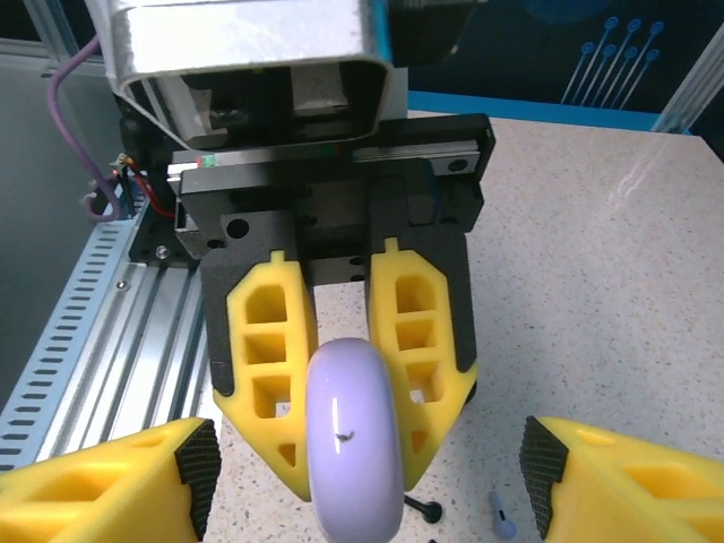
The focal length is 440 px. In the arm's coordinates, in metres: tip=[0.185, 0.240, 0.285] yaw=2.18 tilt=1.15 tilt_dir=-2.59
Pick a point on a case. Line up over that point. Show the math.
Case: pixel (353, 436)
Spot straight below the gripper: (370, 440)
Gap right in the image: about -0.004 m
Gap up in the image: about 0.000 m
Image right, in the arm's axes = (cos(yaw), sin(yaw)) = (cos(2.18), sin(2.18)) = (-0.572, 0.820)
Image up, in the arm's axes = (-sin(yaw), cos(yaw)) = (-0.820, -0.572)
Move = gap right * image right + gap up * image up = -0.004 * (-0.572, 0.820) + 0.000 * (-0.820, -0.572) = (0.002, -0.003) m
Goal = tip + move = (0.185, 0.240) + (0.002, -0.003) = (0.187, 0.237) m
Distance to move = sqrt(0.002^2 + (-0.003)^2) = 0.004 m
Already lined up (within 0.02 m)? 0.004 < 0.02, so yes
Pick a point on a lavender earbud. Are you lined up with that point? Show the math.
Lavender earbud: pixel (501, 516)
Spot straight below the gripper: (370, 440)
Gap right in the image: about 0.134 m
Gap up in the image: about 0.035 m, after correcting for the viewing angle (in raw pixels, the point is below the landing spot)
Image right, in the arm's axes = (cos(yaw), sin(yaw)) = (cos(2.18), sin(2.18)) = (-0.572, 0.820)
Image up, in the arm's axes = (-sin(yaw), cos(yaw)) = (-0.820, -0.572)
Move = gap right * image right + gap up * image up = 0.134 * (-0.572, 0.820) + 0.035 * (-0.820, -0.572) = (-0.105, 0.090) m
Goal = tip + move = (0.185, 0.240) + (-0.105, 0.090) = (0.080, 0.330) m
Distance to move = sqrt((-0.105)^2 + 0.090^2) = 0.138 m
Lined up (within 0.02 m)? 0.138 >= 0.02, so no
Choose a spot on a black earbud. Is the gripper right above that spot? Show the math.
Black earbud: pixel (427, 509)
Spot straight below the gripper: (370, 440)
Gap right in the image: about 0.078 m
Gap up in the image: about 0.041 m, after correcting for the viewing angle (in raw pixels, the point is below the landing spot)
Image right, in the arm's axes = (cos(yaw), sin(yaw)) = (cos(2.18), sin(2.18)) = (-0.572, 0.820)
Image up, in the arm's axes = (-sin(yaw), cos(yaw)) = (-0.820, -0.572)
Move = gap right * image right + gap up * image up = 0.078 * (-0.572, 0.820) + 0.041 * (-0.820, -0.572) = (-0.078, 0.041) m
Goal = tip + move = (0.185, 0.240) + (-0.078, 0.041) = (0.107, 0.281) m
Distance to move = sqrt((-0.078)^2 + 0.041^2) = 0.088 m
Lined up (within 0.02 m)? 0.088 >= 0.02, so no
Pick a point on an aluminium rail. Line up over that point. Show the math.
Aluminium rail: pixel (102, 328)
Spot straight below the gripper: (370, 440)
Gap right in the image: about -0.210 m
Gap up in the image: about 0.186 m
Image right, in the arm's axes = (cos(yaw), sin(yaw)) = (cos(2.18), sin(2.18)) = (-0.572, 0.820)
Image up, in the arm's axes = (-sin(yaw), cos(yaw)) = (-0.820, -0.572)
Move = gap right * image right + gap up * image up = -0.210 * (-0.572, 0.820) + 0.186 * (-0.820, -0.572) = (-0.032, -0.279) m
Goal = tip + move = (0.185, 0.240) + (-0.032, -0.279) = (0.153, -0.039) m
Distance to move = sqrt((-0.032)^2 + (-0.279)^2) = 0.281 m
Already lined up (within 0.02 m)? 0.281 >= 0.02, so no
